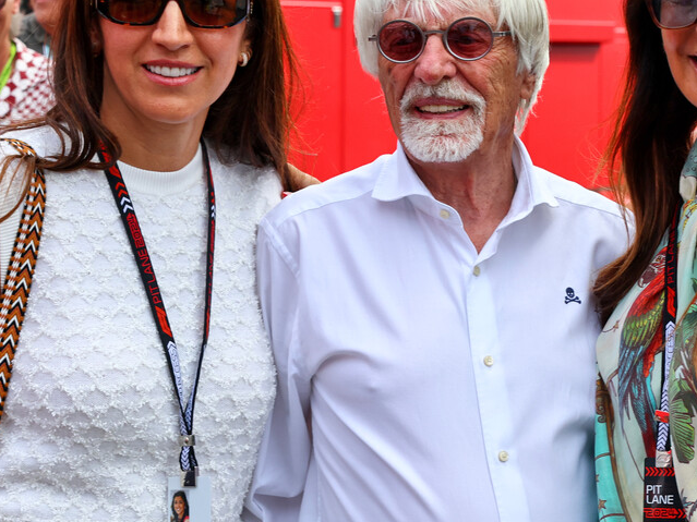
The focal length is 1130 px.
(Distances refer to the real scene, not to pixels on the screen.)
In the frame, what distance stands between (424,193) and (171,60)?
22.2 inches

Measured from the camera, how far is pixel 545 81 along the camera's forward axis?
501 cm

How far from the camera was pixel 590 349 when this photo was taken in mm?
2294

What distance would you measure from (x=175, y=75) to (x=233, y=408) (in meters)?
0.64

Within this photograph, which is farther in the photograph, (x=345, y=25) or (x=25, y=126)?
(x=345, y=25)

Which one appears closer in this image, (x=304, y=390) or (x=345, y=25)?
(x=304, y=390)

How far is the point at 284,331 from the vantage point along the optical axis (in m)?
2.31

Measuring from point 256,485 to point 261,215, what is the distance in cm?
55

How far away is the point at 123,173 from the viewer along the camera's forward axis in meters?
2.20

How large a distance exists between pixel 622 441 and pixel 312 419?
2.13ft

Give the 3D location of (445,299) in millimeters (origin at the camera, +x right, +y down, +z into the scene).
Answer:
(195, 77, 2269)

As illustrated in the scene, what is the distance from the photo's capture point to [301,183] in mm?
2638

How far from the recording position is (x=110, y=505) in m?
2.06

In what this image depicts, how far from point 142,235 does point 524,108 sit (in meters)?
0.95

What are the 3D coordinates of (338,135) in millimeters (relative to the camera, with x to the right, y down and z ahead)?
(-39, -522, 4730)

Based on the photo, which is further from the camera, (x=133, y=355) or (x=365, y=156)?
(x=365, y=156)

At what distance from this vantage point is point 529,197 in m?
2.37

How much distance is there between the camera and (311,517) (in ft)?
7.63

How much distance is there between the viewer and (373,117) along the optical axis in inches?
187

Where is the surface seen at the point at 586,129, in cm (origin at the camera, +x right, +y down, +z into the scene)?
(108, -60, 509)

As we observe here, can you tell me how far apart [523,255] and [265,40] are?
0.71 m
